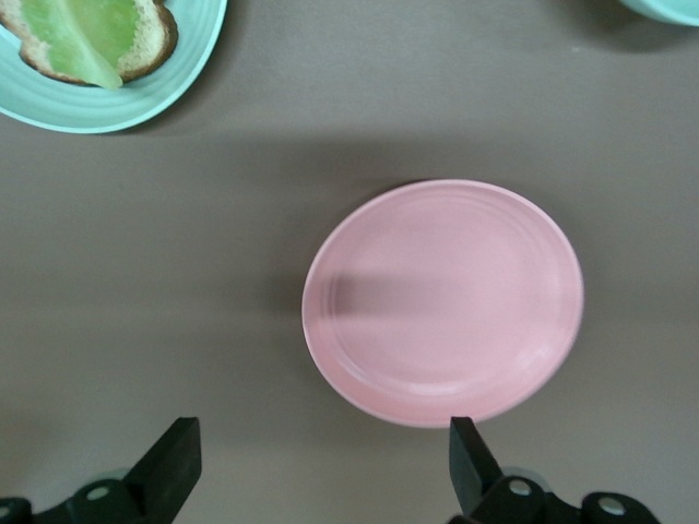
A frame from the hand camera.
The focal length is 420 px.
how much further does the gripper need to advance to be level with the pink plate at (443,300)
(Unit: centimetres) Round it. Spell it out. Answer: sixteen centimetres
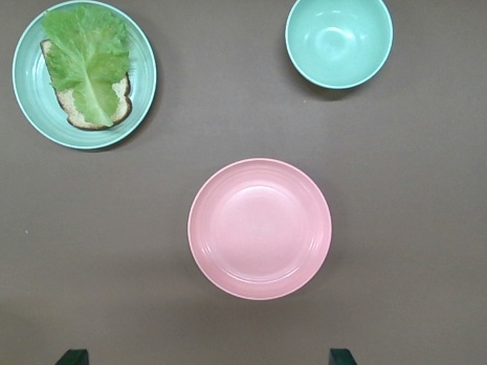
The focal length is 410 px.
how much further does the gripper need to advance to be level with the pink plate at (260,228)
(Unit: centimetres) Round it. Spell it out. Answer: forty-two centimetres
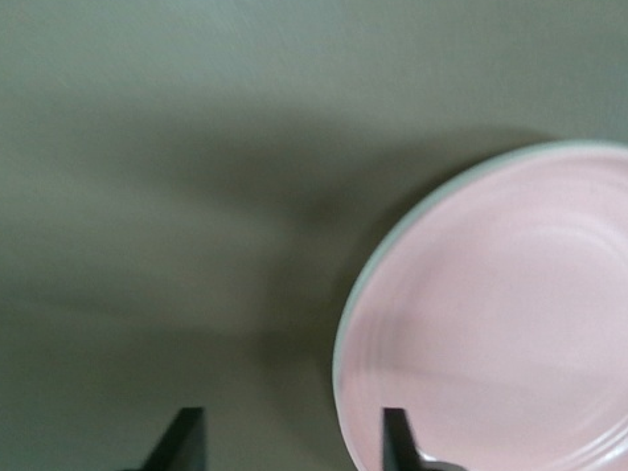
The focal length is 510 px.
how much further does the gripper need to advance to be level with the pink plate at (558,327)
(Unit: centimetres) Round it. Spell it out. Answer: nine centimetres
